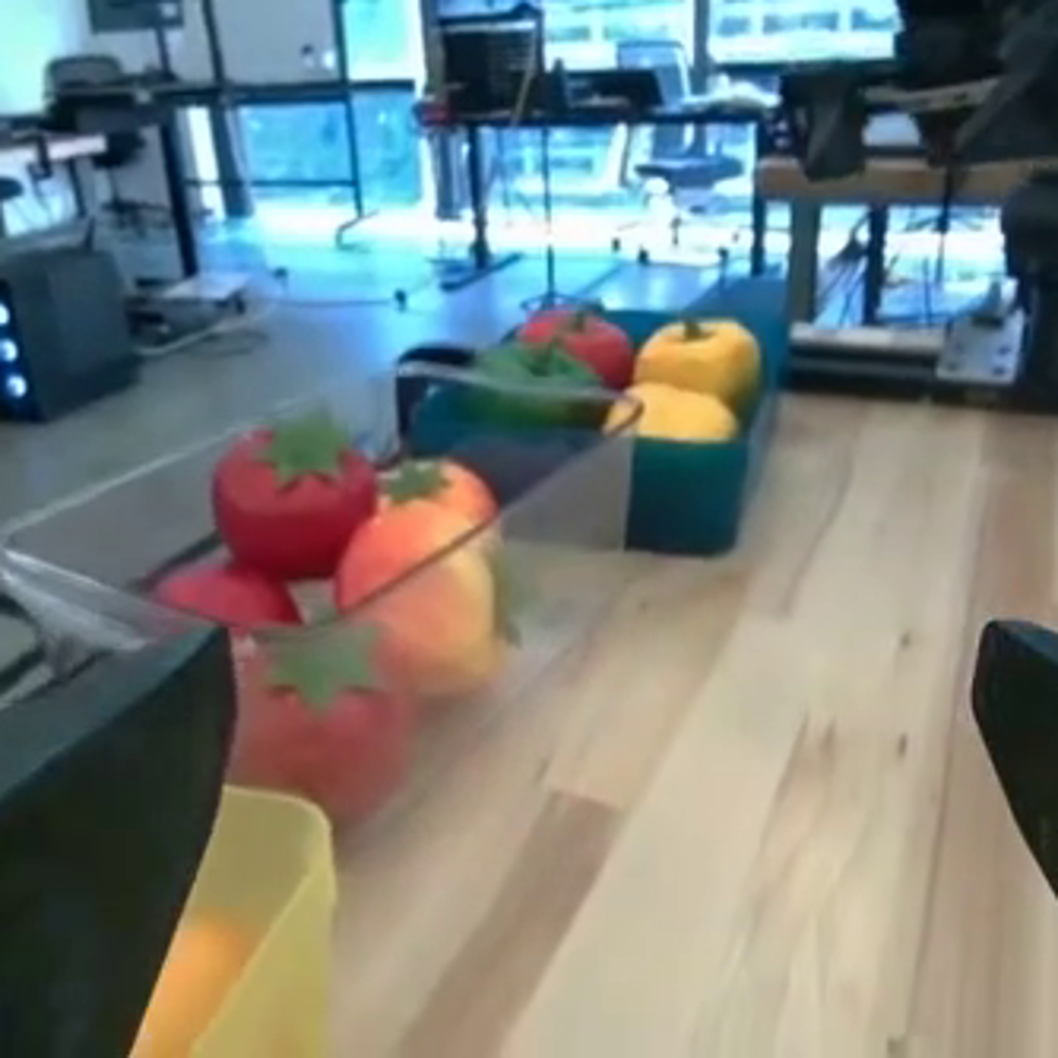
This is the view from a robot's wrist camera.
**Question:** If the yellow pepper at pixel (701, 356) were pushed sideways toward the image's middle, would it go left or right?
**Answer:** Left.

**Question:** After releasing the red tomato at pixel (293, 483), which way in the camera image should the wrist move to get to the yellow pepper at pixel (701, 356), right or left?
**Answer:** Right.

